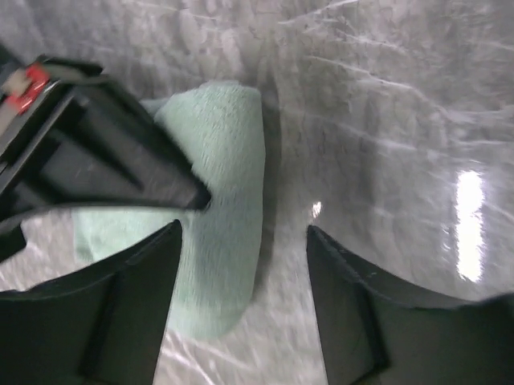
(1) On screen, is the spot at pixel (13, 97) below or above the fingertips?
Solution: above
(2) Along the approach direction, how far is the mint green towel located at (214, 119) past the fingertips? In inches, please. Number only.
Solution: 1.9
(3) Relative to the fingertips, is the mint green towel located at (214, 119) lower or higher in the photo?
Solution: higher
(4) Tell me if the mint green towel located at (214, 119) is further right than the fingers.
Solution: no
